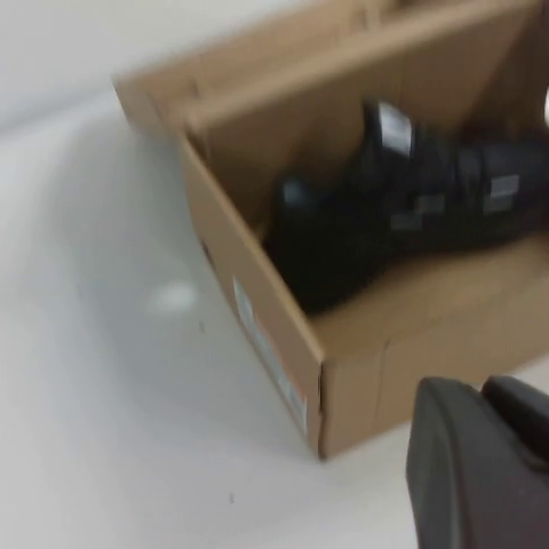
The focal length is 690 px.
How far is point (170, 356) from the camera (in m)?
0.539
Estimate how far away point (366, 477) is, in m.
0.460
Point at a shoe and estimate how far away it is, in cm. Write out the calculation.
Position in the image: (415, 193)
Edge pixels: (384, 103), (440, 252)
Apparent size = √((440 - 384)² + (252 - 103)²) = 159 px
Physical size ≈ 12.2 cm
Depth = focal length × physical size / apparent size = 690 × 12.2 / 159 = 52.9 cm
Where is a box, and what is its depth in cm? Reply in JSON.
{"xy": [260, 103], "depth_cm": 49.9}
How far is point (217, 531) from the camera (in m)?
0.453
